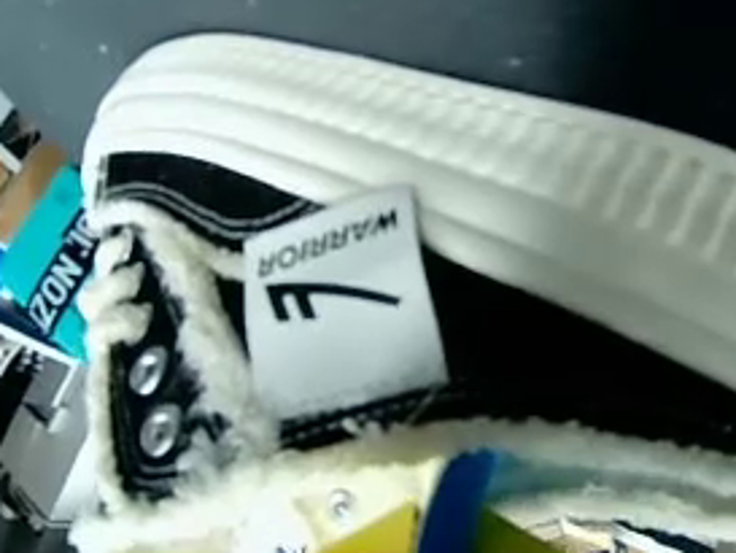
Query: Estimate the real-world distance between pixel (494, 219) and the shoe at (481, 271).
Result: 0.4 inches
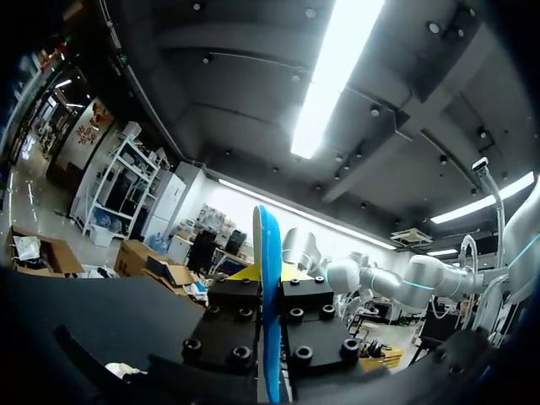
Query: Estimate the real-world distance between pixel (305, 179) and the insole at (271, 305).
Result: 188.6 inches
